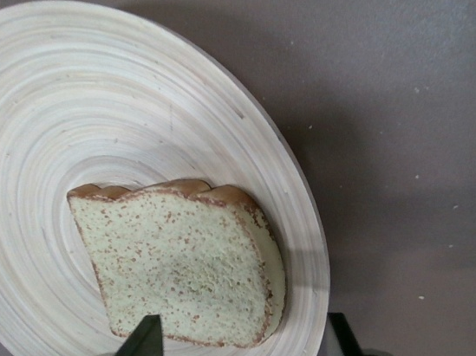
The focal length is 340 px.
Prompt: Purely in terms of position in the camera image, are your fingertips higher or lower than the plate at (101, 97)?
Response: lower

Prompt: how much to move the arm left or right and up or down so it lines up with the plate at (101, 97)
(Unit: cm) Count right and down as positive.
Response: [-8.6, -11.7]

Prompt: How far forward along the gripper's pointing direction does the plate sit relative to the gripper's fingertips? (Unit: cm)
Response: 4.7

